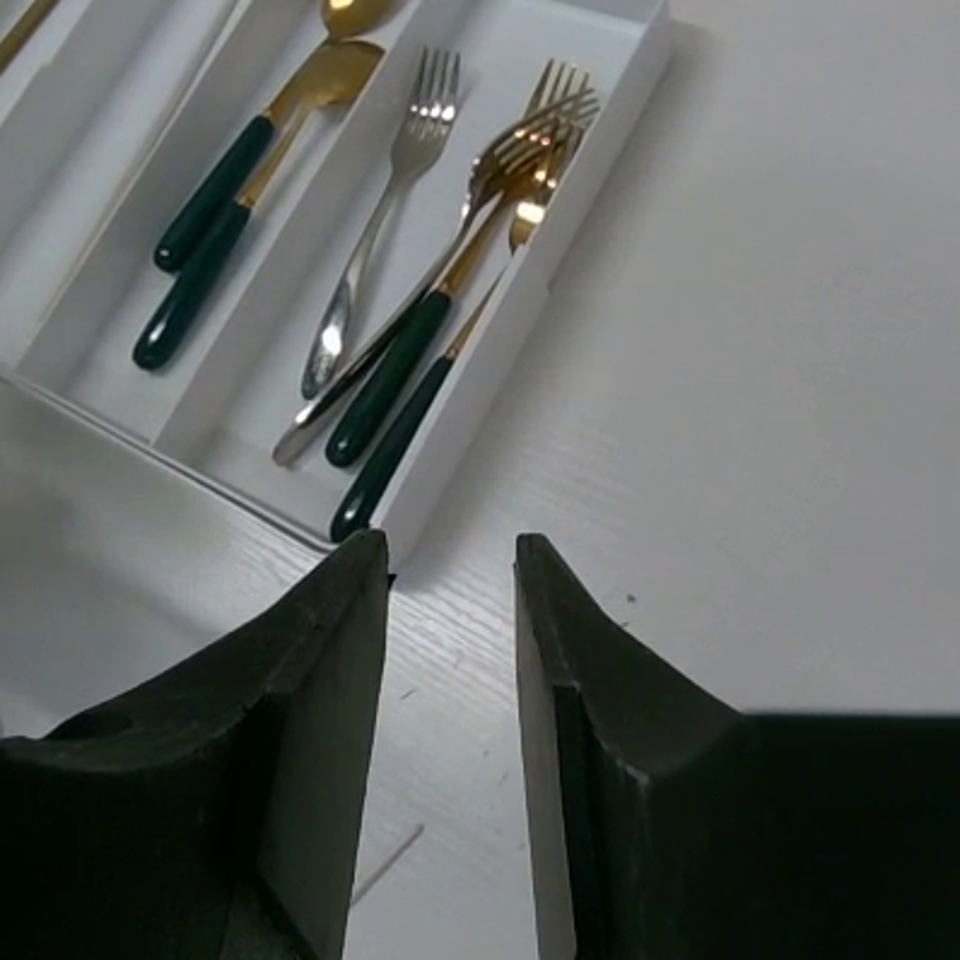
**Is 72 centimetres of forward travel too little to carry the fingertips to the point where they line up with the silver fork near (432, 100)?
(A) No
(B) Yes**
A

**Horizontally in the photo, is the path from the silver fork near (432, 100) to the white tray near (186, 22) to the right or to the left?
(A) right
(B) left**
B

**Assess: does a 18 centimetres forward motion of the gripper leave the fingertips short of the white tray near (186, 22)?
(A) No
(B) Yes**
B

